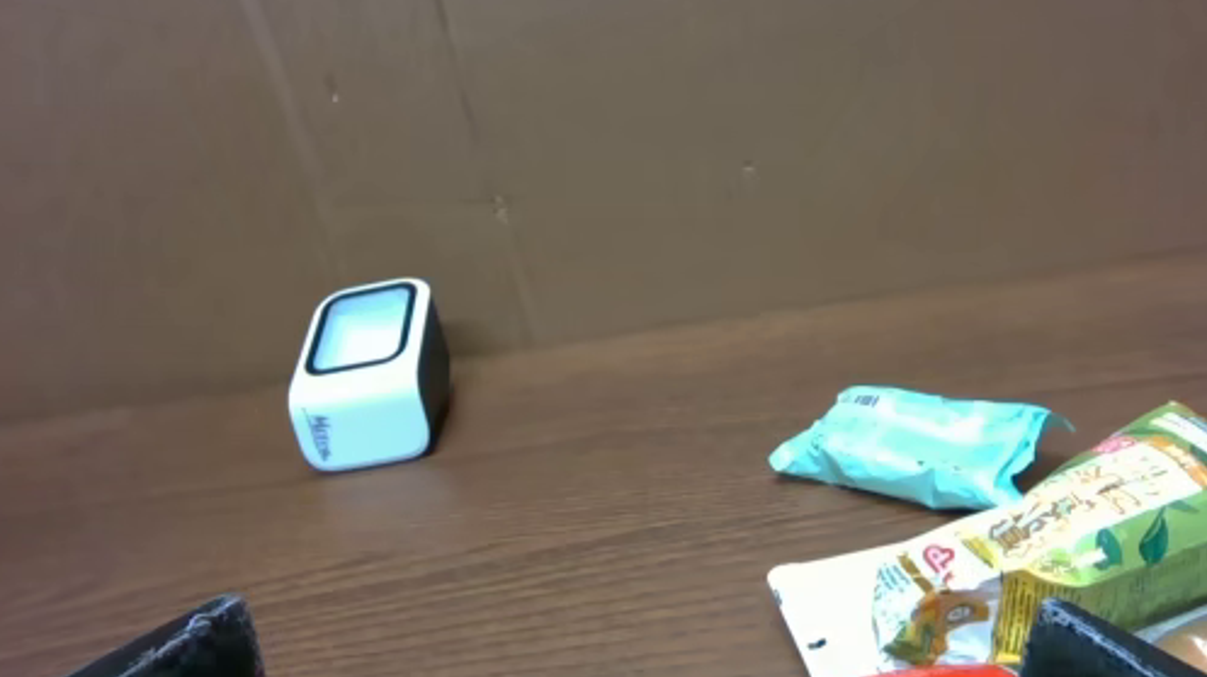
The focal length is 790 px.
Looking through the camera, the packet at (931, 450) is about 388 millimeters away.
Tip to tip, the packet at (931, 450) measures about 112 millimeters.
